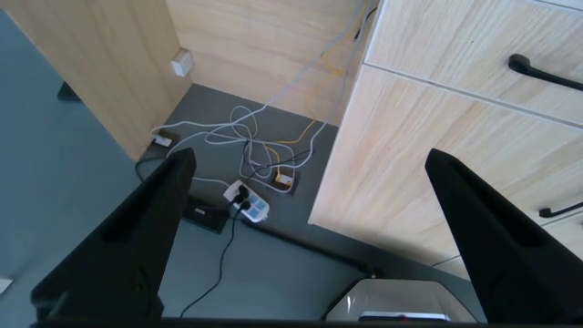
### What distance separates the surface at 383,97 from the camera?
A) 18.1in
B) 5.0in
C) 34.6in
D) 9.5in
A

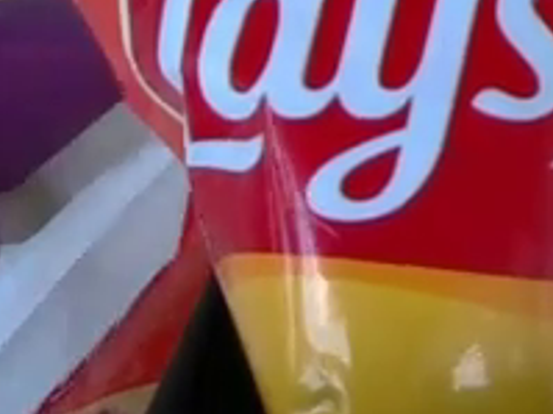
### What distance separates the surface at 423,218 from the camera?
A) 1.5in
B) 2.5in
B

